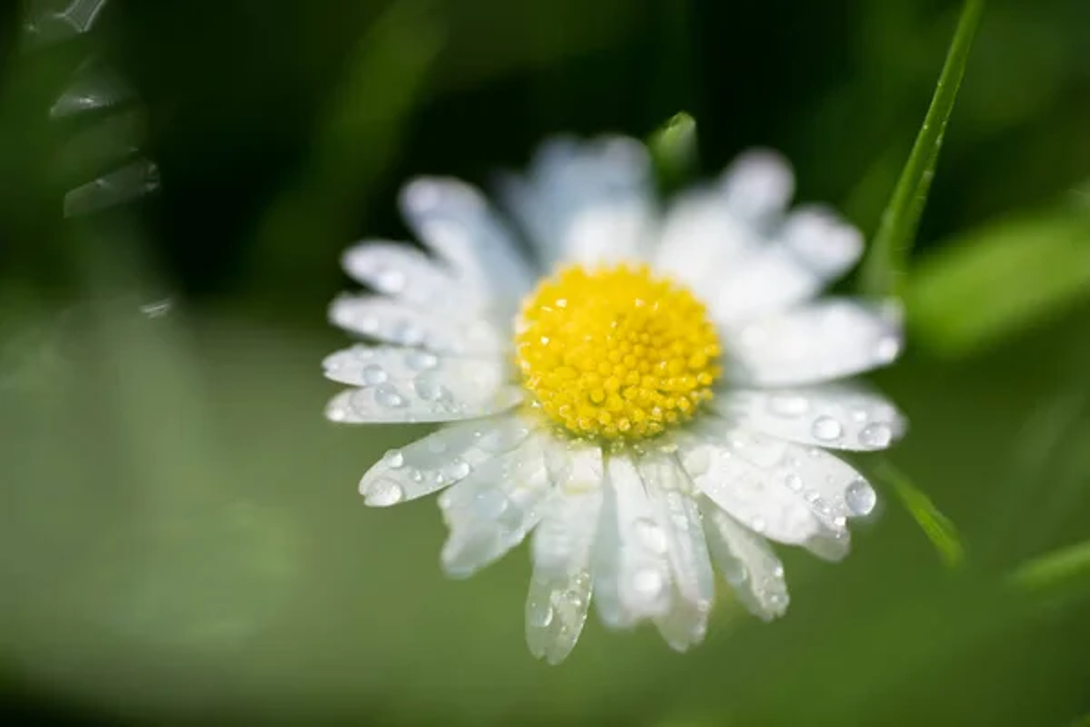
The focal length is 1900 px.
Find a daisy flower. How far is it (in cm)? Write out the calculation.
Pixel: (618, 384)
Opposite edges: (335, 308), (885, 444)
Apparent span = √((885 − 335)² + (444 − 308)²) = 567 px
Actual span ≈ 2.3 cm
Distance = focal length × actual span / apparent span = 1900 × 2.3 / 567 = 7.7 cm
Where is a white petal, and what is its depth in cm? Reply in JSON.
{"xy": [564, 553], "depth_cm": 6.9}
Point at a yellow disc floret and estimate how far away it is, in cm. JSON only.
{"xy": [616, 351], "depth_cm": 7.6}
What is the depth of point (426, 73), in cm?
8.9
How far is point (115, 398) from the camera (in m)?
0.081
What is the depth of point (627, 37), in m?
0.092
